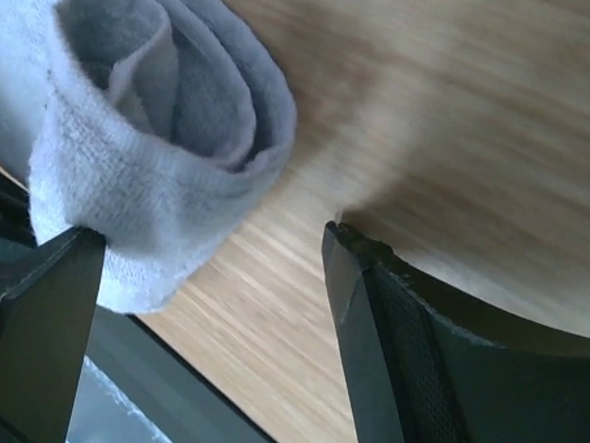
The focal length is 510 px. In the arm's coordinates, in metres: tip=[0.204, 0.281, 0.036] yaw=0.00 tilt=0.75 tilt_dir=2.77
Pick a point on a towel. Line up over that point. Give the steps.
Towel: pixel (128, 98)
Spot straight below the gripper: (212, 233)
Gap right in the image ≈ -0.016 m
Gap up in the image ≈ 0.042 m
Image right, in the arm's axes = (cos(yaw), sin(yaw)) = (cos(0.00), sin(0.00)) = (1.000, 0.000)
Image up, in the arm's axes = (-sin(yaw), cos(yaw)) = (0.000, 1.000)
Move = gap right * image right + gap up * image up = -0.016 * (1.000, 0.000) + 0.042 * (0.000, 1.000) = (-0.016, 0.042) m
Goal = tip + move = (0.204, 0.281) + (-0.016, 0.042) = (0.188, 0.323) m
Length of the move = sqrt((-0.016)^2 + 0.042^2) = 0.045 m
Lined up before moving (within 0.02 m)? 0.045 >= 0.02, so no
